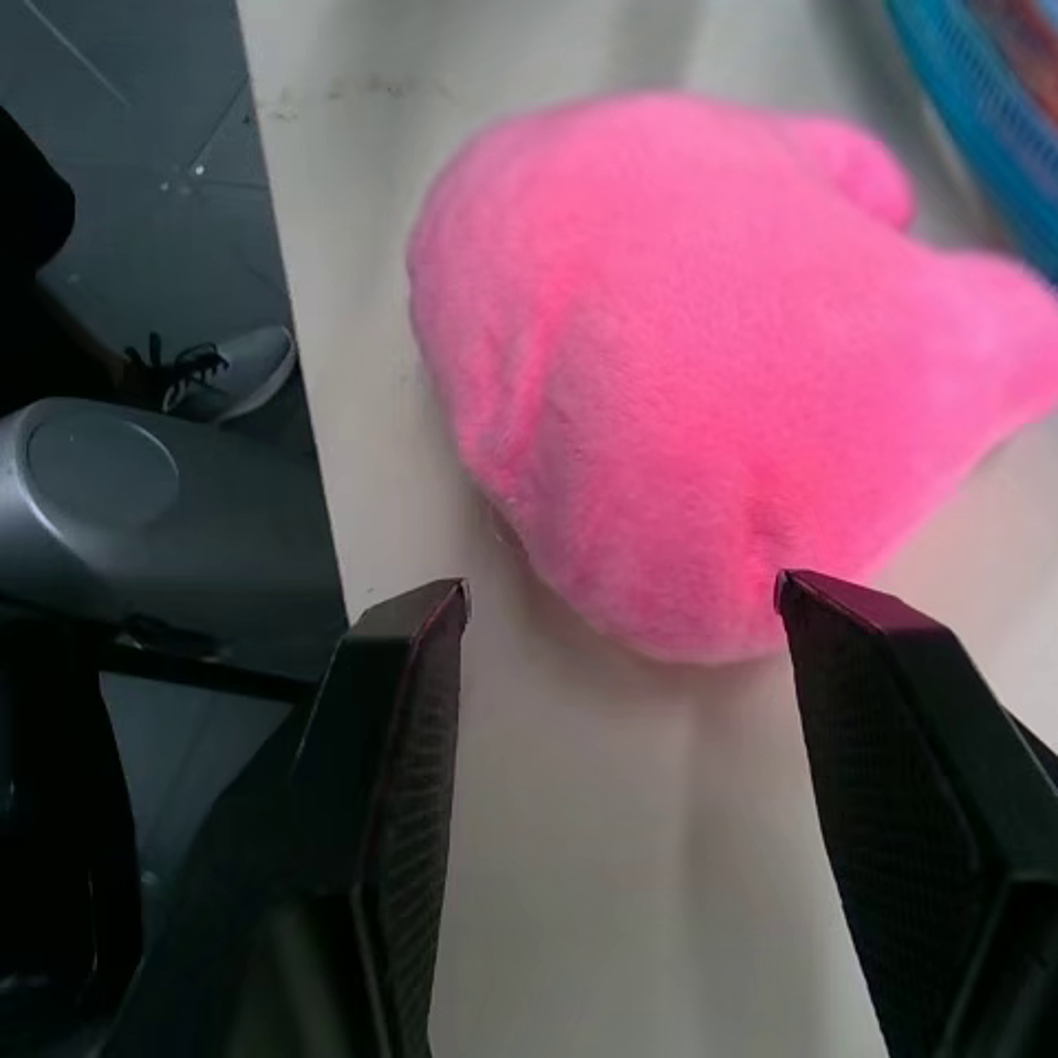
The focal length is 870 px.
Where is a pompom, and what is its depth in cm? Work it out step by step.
Position in the image: (721, 366)
Opposite edges: (507, 121), (901, 546)
Size in pixels = sqrt((901 - 507)**2 + (546 - 121)**2) = 580 px
Physical size ~ 7.9 cm
Depth = focal length * physical size / size in pixels = 870 * 7.9 / 580 = 11.8 cm
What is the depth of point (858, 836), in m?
0.079
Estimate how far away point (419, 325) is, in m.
0.120
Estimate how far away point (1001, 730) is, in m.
0.066
